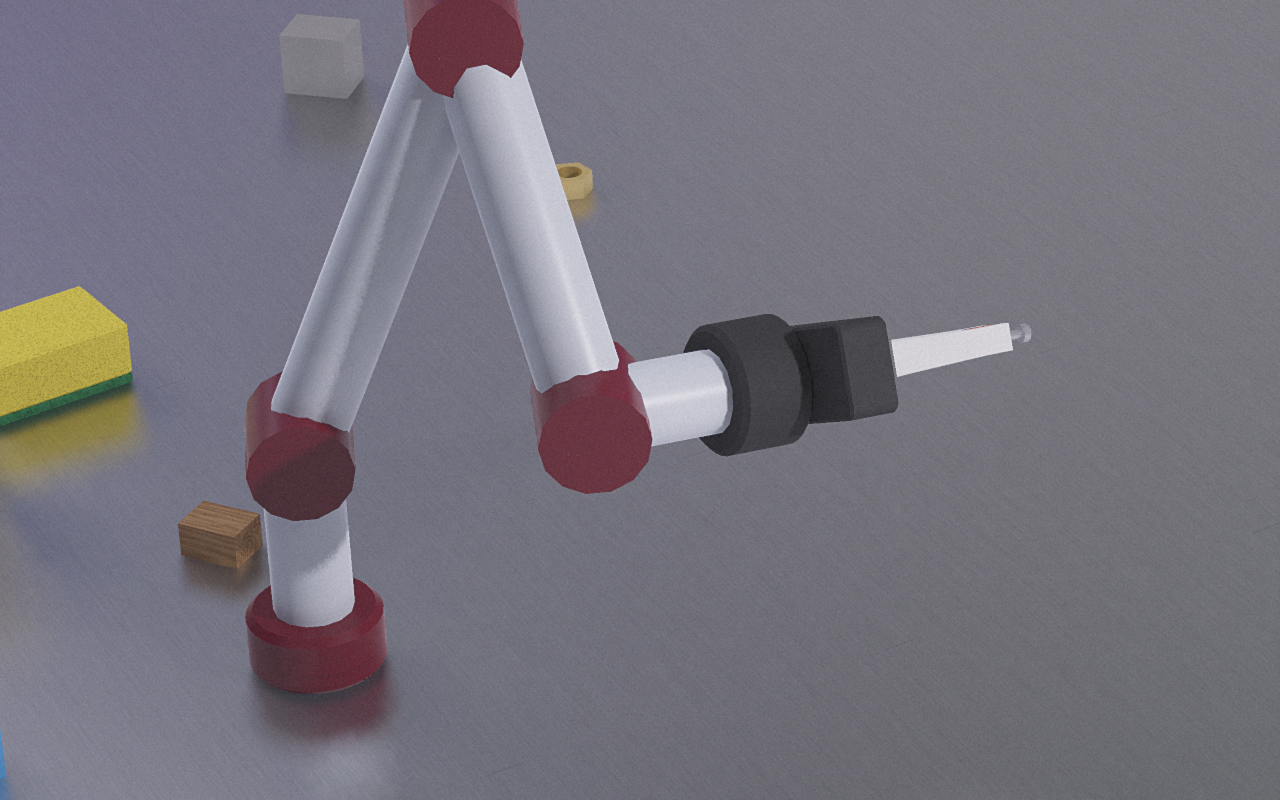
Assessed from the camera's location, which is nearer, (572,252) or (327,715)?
(572,252)

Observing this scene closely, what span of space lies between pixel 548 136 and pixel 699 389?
73.6 centimetres

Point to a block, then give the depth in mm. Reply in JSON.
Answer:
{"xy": [220, 534], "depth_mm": 2463}

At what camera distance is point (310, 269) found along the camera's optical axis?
2.78 meters

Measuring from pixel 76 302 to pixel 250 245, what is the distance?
17.4 centimetres

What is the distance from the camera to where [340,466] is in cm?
229.2

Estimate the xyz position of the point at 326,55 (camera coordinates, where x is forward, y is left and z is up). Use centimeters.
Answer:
(297.7, 21.1, 23.1)

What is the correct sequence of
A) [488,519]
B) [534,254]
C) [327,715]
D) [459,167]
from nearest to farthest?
1. [534,254]
2. [327,715]
3. [488,519]
4. [459,167]

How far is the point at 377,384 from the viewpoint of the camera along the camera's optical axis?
264.6cm

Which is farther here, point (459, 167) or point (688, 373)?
point (459, 167)

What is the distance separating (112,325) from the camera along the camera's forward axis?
8.658 feet

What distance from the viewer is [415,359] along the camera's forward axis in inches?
105.14

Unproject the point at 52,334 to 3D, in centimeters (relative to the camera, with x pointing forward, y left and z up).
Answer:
(263.2, 34.9, 3.9)

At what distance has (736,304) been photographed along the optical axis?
271.4 centimetres

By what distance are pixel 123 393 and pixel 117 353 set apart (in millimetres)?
24

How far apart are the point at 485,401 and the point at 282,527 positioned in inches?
12.70

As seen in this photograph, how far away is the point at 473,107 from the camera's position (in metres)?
2.19

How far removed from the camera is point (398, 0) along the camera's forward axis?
3124mm
